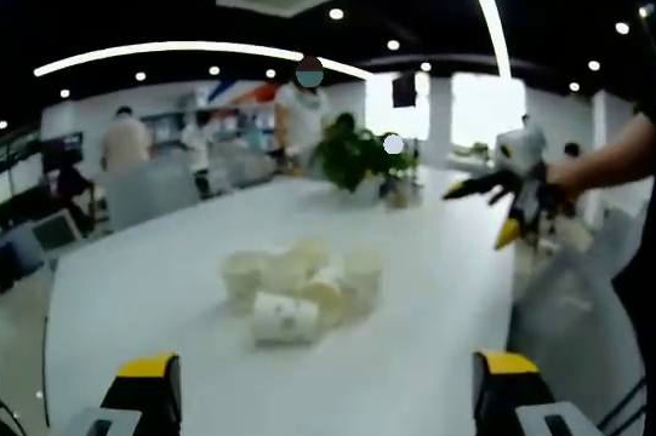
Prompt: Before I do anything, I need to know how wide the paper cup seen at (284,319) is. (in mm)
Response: I'd estimate 61 mm.

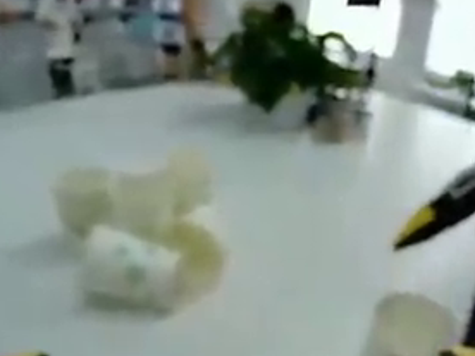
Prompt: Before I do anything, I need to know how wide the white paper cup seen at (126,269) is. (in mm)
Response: I'd estimate 59 mm.

